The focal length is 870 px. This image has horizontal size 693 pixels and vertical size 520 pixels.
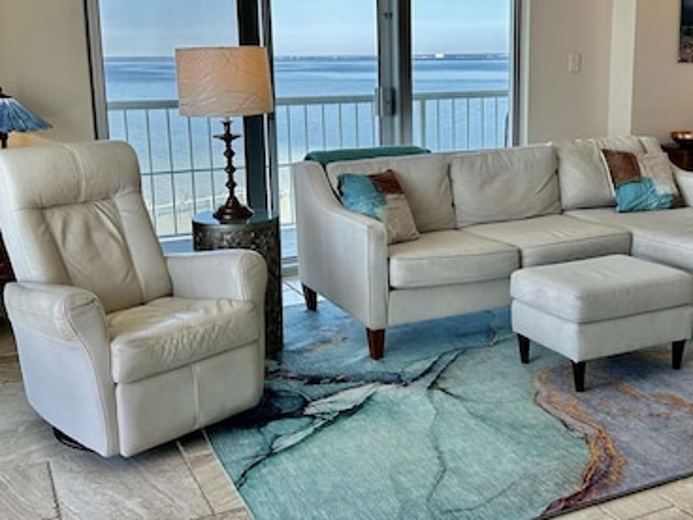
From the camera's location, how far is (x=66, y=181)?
342 centimetres

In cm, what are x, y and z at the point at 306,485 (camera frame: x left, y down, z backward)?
(13, 72, -285)

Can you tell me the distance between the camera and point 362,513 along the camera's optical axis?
105 inches

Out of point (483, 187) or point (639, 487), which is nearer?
point (639, 487)

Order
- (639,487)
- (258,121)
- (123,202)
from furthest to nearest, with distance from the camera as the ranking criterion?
(258,121), (123,202), (639,487)

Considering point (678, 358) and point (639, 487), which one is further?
point (678, 358)

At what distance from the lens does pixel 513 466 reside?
2.90 m

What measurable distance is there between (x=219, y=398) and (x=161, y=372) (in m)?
0.27

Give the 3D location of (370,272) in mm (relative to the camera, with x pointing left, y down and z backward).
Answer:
(-108, 53, -3862)

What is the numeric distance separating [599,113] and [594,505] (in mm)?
4219

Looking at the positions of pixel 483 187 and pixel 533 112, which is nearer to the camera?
pixel 483 187

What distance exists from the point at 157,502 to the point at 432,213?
217 centimetres

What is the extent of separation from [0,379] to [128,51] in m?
2.11

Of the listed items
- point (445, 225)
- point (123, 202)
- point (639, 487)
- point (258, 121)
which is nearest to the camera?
point (639, 487)

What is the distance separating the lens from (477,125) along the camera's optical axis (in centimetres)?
631

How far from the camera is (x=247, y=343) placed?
3.21 meters

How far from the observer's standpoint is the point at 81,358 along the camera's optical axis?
2903 millimetres

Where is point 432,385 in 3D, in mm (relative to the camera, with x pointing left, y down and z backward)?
(-360, 521, -3625)

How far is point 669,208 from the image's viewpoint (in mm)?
4699

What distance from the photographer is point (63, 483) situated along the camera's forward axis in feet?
9.70

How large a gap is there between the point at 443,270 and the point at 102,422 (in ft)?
5.46

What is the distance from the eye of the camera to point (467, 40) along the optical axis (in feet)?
19.3

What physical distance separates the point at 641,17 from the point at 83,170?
13.9 feet
